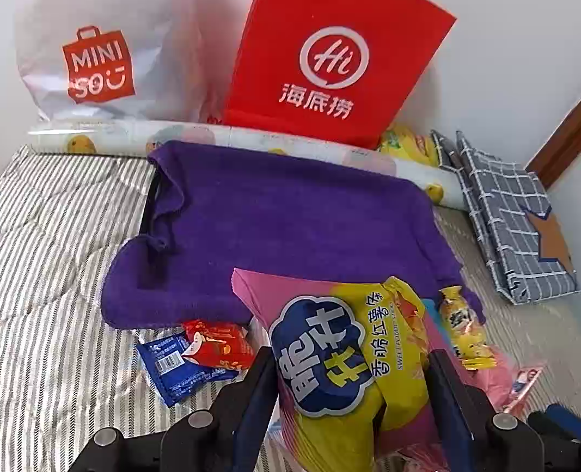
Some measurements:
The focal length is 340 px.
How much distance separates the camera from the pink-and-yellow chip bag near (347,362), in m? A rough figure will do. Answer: around 0.10 meters
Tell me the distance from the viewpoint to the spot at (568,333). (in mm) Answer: around 392 millimeters
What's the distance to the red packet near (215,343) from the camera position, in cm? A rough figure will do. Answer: around 20 centimeters
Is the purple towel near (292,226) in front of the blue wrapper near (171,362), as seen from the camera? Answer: no
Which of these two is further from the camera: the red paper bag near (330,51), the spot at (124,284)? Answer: the red paper bag near (330,51)
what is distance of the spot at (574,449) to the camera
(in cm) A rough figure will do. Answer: around 5 centimeters
